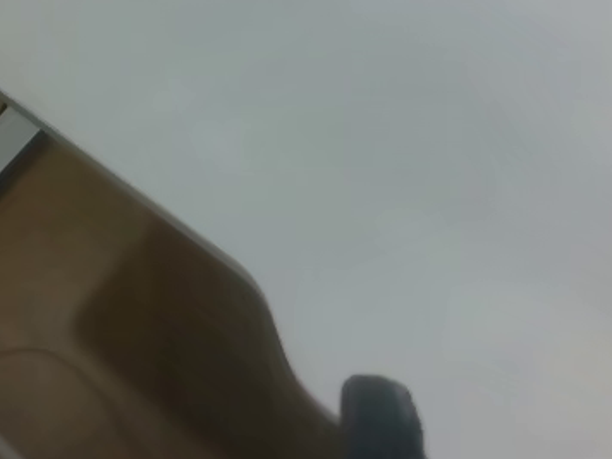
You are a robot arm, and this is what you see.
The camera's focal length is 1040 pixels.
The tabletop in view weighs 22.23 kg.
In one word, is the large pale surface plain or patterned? Plain
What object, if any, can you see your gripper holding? I can't see my gripper holding anything.
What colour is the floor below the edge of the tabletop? Brown
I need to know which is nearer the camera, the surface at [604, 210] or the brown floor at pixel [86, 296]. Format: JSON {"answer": "surface at [604, 210]"}
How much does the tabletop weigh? 22.23 kg
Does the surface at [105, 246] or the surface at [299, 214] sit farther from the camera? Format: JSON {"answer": "surface at [105, 246]"}
